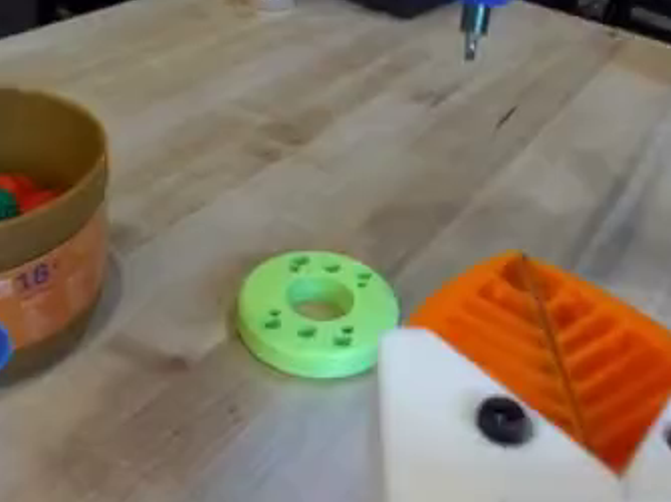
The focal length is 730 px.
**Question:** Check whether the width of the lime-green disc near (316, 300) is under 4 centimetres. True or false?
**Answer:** false

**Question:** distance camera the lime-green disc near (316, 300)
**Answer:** 418 millimetres

